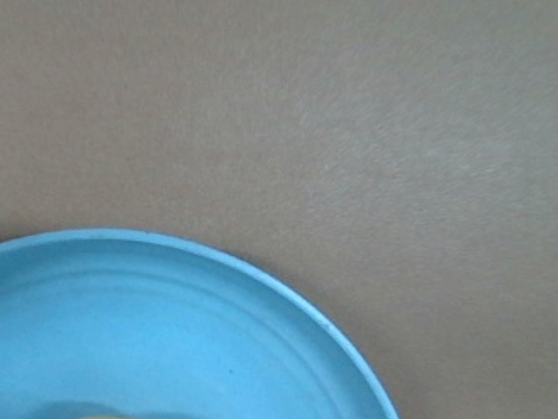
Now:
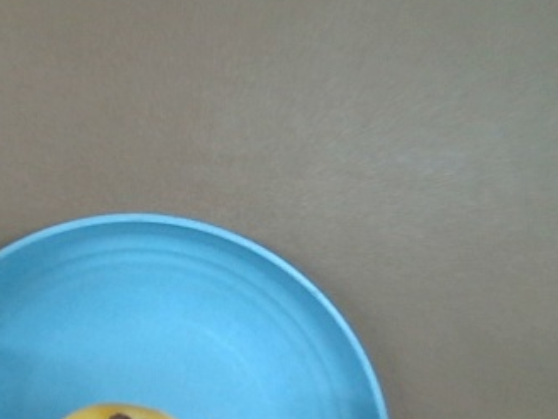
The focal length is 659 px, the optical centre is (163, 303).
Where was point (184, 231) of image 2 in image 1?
[159, 247]
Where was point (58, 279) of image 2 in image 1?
[5, 307]
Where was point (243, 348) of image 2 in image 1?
[236, 390]
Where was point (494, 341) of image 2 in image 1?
[546, 378]
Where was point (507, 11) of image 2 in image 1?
out of view
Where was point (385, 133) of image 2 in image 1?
[410, 121]
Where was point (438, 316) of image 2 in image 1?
[476, 347]
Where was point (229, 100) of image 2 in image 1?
[216, 83]
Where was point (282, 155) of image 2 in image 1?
[282, 150]
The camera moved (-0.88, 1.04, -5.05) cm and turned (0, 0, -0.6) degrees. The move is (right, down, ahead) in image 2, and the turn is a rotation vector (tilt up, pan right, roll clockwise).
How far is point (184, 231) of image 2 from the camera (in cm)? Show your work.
In image 1: (159, 247)
Lens distortion: small
Corrected for the turn = (159, 247) rotated by (0, 0, 0.6) degrees = (160, 247)
Shift in x = 160 - 184 = -24 px
Pixels from centre = 160 - 163 = -3 px
Depth = (focal length × move right - pixels from centre × move ahead) / shift = (659 × (-0.88) - (-3) × (-5.05)) / (-24) = (-579.92 - 15.15) / (-24) = -595.07 / (-24) = 24.8 cm
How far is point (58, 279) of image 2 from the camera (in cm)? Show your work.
In image 1: (5, 307)
Lens distortion: small
Corrected for the turn = (5, 307) rotated by (0, 0, 0.6) degrees = (5, 305)
Shift in x = 5 - 58 = -53 px
Pixels from centre = 5 - 163 = -158 px
Depth = (focal length × move right - pixels from centre × move ahead) / shift = (659 × (-0.88) - (-158) × (-5.05)) / (-53) = (-579.92 - 797.9) / (-53) = -1377.82 / (-53) = 26.0 cm
